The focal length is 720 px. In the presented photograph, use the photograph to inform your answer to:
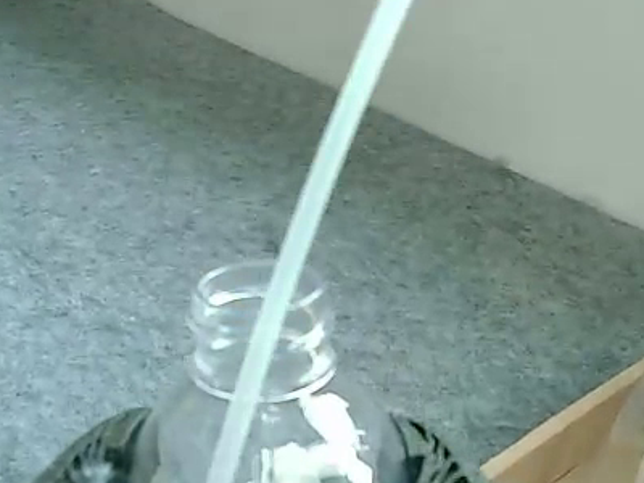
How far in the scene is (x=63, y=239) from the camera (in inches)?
14.82

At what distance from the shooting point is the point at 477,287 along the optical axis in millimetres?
386

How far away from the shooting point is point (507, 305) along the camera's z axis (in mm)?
377

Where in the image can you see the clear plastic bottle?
(324,467)

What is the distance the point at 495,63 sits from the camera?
19.09 inches

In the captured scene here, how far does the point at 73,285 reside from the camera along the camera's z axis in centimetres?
34.6

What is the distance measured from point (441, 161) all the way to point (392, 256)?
0.395 feet

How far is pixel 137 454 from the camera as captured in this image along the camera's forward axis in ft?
0.351

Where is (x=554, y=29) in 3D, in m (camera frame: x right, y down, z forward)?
(0.139, -0.126, 0.454)

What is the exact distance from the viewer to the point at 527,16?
0.461 m

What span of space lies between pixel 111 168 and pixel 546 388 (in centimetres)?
27.8

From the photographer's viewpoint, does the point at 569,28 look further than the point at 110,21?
No

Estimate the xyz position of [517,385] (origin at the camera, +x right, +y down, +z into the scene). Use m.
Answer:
(0.088, 0.065, 0.329)

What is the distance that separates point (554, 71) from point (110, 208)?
0.281 metres

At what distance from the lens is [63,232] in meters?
0.381

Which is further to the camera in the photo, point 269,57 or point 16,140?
point 269,57

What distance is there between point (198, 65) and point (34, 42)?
0.132 metres

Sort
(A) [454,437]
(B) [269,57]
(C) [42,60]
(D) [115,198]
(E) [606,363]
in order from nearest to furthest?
(A) [454,437]
(E) [606,363]
(D) [115,198]
(C) [42,60]
(B) [269,57]
